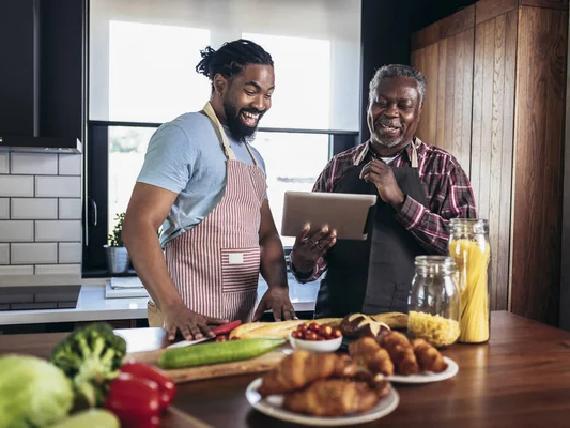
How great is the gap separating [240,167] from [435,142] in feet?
5.35

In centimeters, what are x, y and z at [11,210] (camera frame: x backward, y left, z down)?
(-283, 131, -2)

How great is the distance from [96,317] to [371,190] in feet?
3.90

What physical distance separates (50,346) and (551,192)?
210cm

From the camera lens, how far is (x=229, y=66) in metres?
1.81

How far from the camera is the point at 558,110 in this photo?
2514 mm

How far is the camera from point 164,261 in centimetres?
154

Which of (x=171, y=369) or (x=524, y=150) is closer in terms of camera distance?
(x=171, y=369)

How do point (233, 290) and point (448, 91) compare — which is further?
point (448, 91)

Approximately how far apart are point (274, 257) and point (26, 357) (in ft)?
4.01

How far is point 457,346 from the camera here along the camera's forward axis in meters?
1.37

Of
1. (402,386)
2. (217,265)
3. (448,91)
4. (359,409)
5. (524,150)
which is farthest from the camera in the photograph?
(448,91)

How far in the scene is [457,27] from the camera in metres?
2.91

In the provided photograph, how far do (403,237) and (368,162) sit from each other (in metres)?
0.32

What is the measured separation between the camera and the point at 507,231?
8.24ft

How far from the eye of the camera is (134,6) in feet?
9.69

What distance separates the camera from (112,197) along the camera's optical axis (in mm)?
3108

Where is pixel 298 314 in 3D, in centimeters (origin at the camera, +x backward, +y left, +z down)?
(-266, -6, 45)

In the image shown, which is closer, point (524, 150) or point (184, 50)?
point (524, 150)

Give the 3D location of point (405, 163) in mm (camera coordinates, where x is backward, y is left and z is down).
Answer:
(-2104, -433, -182)

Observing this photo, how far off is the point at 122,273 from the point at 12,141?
2.85ft

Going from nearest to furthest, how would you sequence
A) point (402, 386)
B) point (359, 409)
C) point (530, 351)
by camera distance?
1. point (359, 409)
2. point (402, 386)
3. point (530, 351)

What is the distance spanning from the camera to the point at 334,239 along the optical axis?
171cm
